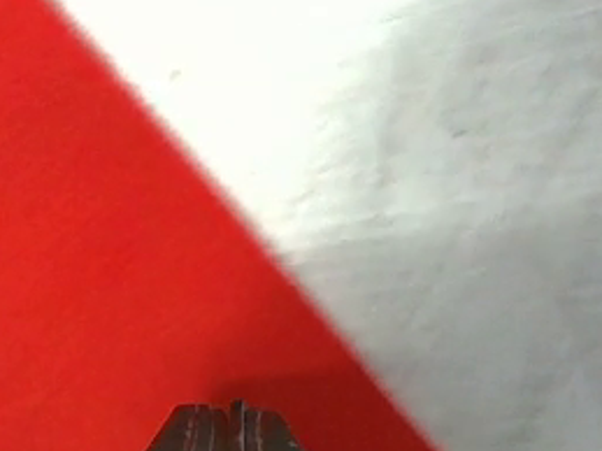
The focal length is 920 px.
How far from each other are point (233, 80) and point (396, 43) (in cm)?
2.6

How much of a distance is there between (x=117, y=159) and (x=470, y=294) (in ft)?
0.201

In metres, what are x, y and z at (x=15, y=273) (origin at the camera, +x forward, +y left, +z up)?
(0.155, 0.050, -0.008)

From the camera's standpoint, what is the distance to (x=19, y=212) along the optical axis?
0.153 m

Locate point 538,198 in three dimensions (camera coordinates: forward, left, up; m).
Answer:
(0.144, -0.036, 0.004)

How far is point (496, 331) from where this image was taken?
0.149m

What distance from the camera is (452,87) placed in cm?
14.3

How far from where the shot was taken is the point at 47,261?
15.4 cm

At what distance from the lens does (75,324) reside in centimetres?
15.6

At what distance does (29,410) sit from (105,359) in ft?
0.060

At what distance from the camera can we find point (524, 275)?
0.481ft

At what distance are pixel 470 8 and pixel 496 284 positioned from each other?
0.042m

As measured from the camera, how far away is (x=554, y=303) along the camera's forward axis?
14.7 cm

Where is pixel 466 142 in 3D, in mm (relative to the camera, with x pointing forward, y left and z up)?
(144, -25, 12)

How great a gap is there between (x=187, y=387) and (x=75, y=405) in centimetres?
2.1

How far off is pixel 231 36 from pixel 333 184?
2.8 cm

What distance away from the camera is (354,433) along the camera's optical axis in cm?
15.4

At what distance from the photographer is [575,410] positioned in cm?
14.9
